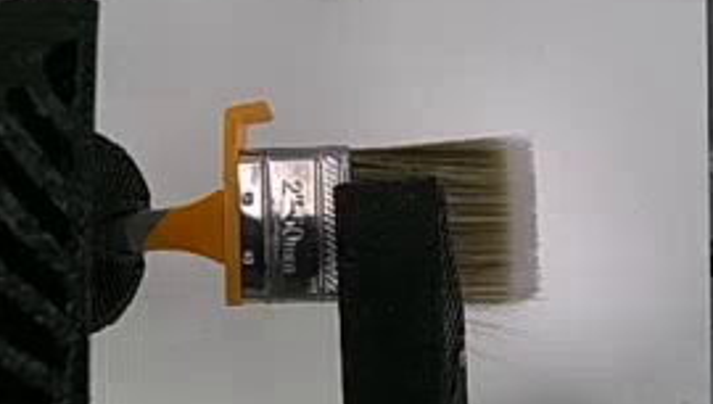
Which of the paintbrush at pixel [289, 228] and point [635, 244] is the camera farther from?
point [635, 244]

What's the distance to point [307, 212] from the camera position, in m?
0.155 m

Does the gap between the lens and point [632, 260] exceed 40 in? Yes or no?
no

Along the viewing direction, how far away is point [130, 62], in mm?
271 mm

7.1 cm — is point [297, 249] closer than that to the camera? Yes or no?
no

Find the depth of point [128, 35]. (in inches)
10.6 in

